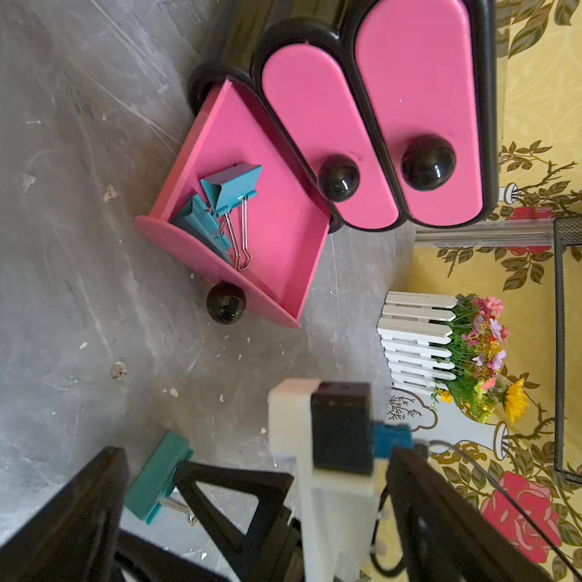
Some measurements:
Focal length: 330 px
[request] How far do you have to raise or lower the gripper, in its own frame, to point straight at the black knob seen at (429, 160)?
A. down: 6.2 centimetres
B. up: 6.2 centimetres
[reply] B
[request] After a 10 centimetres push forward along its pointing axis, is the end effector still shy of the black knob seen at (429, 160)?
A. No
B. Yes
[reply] B
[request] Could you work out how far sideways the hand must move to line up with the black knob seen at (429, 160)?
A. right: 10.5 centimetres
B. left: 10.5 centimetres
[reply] A
